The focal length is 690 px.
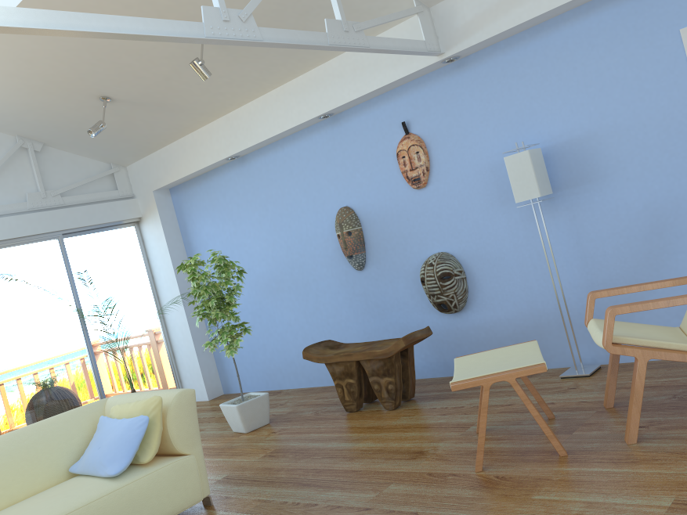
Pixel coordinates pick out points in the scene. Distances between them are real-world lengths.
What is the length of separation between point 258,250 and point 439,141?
2.22 metres

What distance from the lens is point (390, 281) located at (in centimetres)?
550

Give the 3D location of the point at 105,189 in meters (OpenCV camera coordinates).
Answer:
(-2.44, -0.70, 7.08)

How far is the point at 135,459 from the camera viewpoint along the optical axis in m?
3.57

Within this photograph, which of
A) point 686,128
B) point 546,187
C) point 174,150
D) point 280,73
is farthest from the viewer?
point 174,150

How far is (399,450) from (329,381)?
7.70 ft

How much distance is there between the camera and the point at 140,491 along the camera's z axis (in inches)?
134

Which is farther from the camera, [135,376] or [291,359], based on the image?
[135,376]

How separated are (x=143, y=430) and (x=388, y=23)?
3076 mm

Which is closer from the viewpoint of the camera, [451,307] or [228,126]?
[451,307]

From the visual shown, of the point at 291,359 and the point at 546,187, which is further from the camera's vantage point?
the point at 291,359

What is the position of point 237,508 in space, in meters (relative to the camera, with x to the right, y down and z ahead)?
(-0.55, 1.30, 3.61)

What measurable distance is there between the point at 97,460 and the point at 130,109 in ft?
11.2

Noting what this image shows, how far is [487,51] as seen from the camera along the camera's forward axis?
4601 mm

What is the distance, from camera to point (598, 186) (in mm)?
4297

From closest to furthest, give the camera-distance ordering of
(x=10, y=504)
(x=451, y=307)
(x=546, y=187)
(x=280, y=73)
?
(x=10, y=504), (x=546, y=187), (x=451, y=307), (x=280, y=73)

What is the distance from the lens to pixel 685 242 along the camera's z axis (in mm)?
4037

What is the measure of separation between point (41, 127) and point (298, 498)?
447cm

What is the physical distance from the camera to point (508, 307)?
16.0 ft

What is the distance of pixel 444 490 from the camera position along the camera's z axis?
3.12 meters

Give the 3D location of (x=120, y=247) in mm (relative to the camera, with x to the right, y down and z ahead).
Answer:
(-2290, -101, 7108)

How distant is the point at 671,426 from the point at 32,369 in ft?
17.2

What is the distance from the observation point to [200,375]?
7060mm
